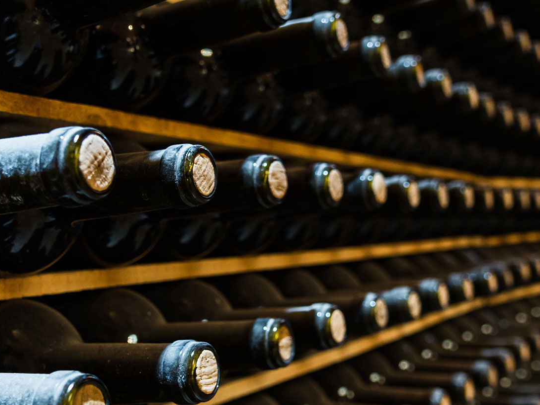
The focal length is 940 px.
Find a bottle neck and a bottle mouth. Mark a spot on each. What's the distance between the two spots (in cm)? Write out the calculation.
Bottle neck: pixel (288, 46), depth ≈ 54.8 cm
Bottle mouth: pixel (85, 163), depth ≈ 37.2 cm
Difference across the image ≈ 10.9 cm
Depth difference = 54.8 − 37.2 = 17.6 cm
Distance = √(difference across the image² + depth difference²) = √(10.9² + 17.6²) = 20.7 cm
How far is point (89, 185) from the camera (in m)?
0.374
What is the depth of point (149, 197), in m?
0.413
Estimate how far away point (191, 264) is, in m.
0.608
